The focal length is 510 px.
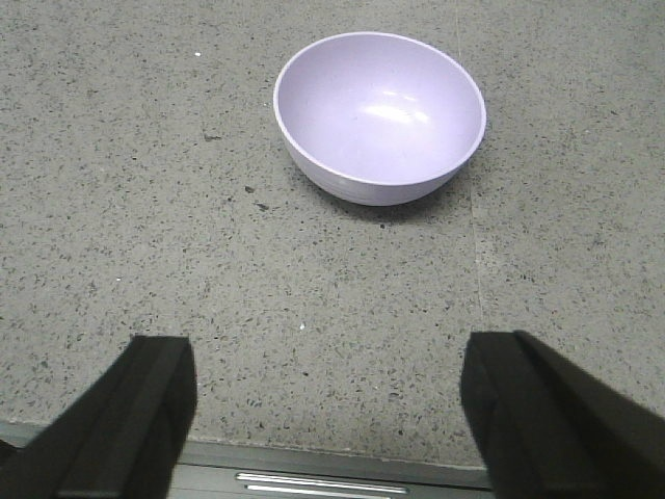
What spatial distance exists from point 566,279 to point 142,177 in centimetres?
29.0

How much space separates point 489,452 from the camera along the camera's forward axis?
92 millimetres

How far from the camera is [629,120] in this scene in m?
0.421

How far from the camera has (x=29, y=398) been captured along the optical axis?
0.889 ft

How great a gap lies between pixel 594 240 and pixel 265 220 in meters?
0.224

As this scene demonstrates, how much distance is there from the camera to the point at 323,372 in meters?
0.289

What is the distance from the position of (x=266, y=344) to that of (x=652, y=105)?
0.376m

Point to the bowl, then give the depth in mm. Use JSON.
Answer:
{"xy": [378, 115], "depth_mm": 375}

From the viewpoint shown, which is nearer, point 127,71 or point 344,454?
point 344,454

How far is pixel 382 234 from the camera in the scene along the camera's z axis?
1.118 ft

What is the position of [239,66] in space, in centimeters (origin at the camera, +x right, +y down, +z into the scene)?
(-7.4, -13.6, 42.2)

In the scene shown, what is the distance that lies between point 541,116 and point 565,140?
2.9 cm

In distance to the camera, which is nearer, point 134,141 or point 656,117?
point 134,141

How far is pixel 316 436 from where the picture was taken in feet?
0.888

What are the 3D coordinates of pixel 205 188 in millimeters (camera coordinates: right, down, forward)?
(-85, -30, 352)

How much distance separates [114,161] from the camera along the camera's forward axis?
1.180ft

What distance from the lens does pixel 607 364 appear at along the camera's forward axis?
0.304 metres

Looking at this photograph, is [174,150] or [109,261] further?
[174,150]
